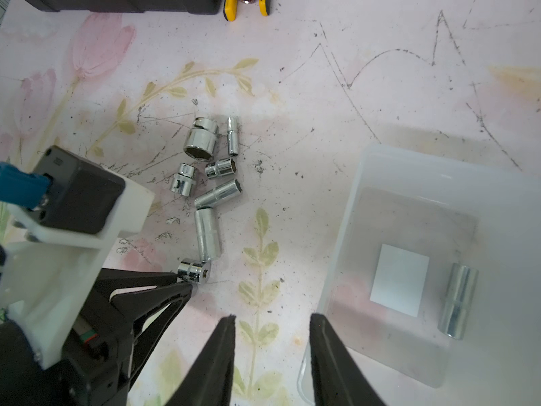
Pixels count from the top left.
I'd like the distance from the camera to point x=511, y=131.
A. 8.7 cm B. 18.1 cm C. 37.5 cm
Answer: B.
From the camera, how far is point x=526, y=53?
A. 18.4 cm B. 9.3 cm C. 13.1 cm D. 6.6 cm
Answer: A.
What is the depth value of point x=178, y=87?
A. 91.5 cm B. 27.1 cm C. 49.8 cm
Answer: B.
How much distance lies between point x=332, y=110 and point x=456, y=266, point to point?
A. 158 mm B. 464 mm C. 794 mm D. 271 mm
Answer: A.
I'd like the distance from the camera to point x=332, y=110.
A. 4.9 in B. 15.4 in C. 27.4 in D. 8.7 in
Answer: D.
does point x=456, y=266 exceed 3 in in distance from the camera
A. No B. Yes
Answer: B.
